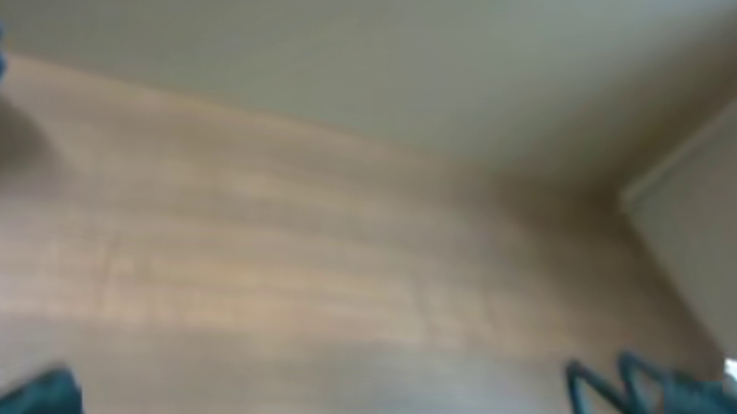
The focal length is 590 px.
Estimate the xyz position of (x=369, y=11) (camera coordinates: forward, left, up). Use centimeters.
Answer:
(78.1, -0.2, 26.0)

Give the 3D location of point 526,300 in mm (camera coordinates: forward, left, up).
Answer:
(836, -222, -130)

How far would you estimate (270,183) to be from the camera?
76.8cm

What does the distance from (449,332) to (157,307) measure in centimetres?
34.1

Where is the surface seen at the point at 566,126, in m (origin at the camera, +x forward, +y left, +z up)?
(1.023, -0.345, 0.140)

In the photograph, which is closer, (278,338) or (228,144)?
(278,338)

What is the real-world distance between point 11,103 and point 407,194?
0.523 meters

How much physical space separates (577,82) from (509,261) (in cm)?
31.9

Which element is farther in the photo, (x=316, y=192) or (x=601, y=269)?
(x=601, y=269)

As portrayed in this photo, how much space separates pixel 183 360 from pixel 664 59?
2.802ft

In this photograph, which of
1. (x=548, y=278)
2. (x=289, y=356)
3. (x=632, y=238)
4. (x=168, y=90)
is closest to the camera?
(x=289, y=356)

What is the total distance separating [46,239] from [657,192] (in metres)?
1.042

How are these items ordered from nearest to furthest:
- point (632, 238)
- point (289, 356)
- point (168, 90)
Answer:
point (289, 356), point (168, 90), point (632, 238)

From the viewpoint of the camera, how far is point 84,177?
0.641 meters

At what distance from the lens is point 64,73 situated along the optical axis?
0.739 metres

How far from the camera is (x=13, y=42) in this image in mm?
717

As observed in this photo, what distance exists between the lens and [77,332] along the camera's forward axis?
0.522 m

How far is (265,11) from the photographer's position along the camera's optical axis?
2.469 ft

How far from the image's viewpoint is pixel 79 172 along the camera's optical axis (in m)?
0.643

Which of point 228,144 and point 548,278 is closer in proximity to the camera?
point 228,144

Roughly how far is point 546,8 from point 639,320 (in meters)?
0.500

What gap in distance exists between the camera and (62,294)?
1.772 feet

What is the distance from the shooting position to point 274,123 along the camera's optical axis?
860 millimetres
